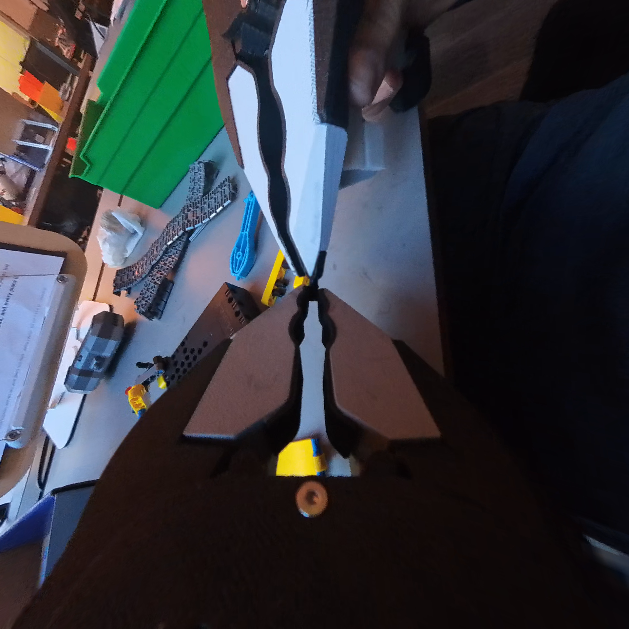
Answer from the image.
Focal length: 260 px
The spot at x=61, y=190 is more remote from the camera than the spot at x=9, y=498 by 0.939 m.
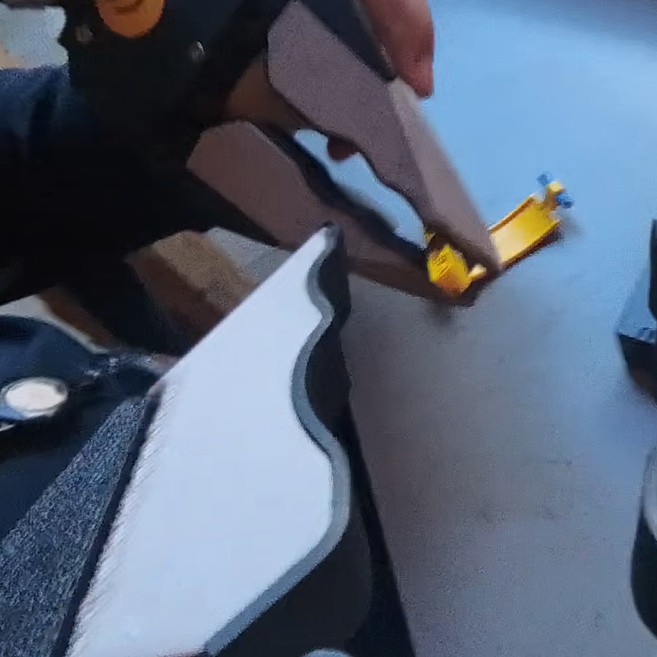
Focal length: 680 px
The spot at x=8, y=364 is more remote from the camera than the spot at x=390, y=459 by 0.061 m.
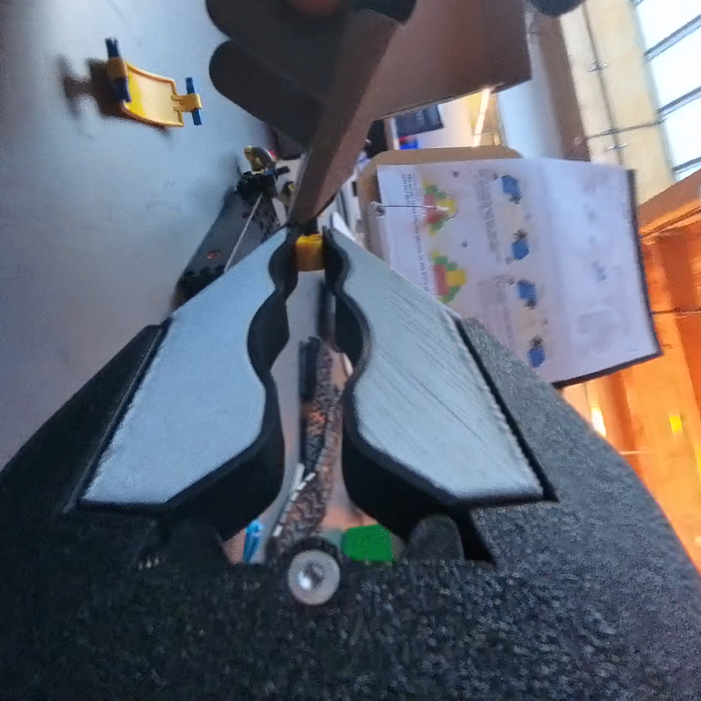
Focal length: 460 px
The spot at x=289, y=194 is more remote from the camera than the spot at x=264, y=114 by 0.135 m.
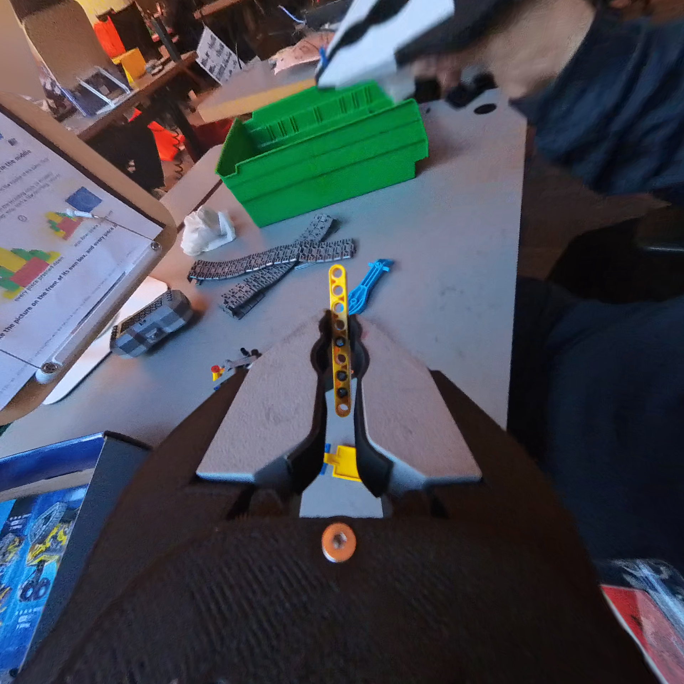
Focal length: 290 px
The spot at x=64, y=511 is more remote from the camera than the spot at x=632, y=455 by 0.102 m.
